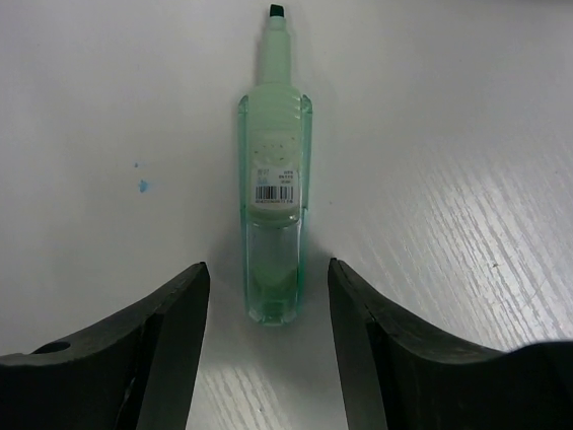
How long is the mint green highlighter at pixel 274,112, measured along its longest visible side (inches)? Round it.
5 in.

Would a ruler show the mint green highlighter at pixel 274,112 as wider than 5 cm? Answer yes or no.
No.

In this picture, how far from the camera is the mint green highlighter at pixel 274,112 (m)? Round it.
0.14 m.

